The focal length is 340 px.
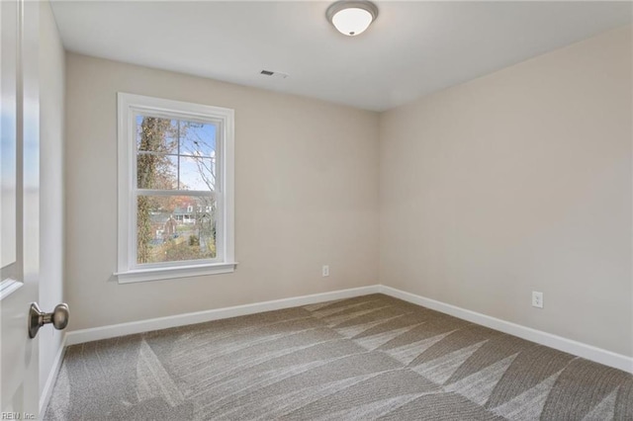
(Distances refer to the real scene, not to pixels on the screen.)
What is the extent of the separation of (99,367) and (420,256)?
10.3 feet

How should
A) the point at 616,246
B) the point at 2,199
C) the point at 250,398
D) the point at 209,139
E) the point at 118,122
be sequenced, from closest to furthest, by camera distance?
the point at 2,199 < the point at 250,398 < the point at 616,246 < the point at 118,122 < the point at 209,139

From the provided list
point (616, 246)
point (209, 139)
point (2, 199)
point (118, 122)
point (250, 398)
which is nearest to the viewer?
point (2, 199)

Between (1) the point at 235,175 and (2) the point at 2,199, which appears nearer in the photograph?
(2) the point at 2,199

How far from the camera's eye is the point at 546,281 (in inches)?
110

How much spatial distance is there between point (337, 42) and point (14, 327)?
8.41ft

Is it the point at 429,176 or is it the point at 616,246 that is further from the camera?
the point at 429,176

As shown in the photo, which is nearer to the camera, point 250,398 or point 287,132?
point 250,398

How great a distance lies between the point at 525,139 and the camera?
2.91 m

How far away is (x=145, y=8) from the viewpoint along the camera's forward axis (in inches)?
86.3

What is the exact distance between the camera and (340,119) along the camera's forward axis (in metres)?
4.19

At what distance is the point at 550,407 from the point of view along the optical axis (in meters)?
1.95

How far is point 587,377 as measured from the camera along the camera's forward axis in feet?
7.48

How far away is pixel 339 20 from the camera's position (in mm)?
2168

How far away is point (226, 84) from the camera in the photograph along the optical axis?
3443mm

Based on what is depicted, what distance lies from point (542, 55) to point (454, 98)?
850 millimetres

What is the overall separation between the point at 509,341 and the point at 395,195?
1.99 metres

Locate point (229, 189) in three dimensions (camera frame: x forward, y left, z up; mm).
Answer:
(3449, 866, 213)

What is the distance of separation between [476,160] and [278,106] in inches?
82.6

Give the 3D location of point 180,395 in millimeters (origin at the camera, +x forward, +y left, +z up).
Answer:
(2068, 816, -1113)

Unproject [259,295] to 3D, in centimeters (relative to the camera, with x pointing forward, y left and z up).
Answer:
(366, 60, -91)

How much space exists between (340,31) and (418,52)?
2.76 feet

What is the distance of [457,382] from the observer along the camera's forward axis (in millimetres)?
2211
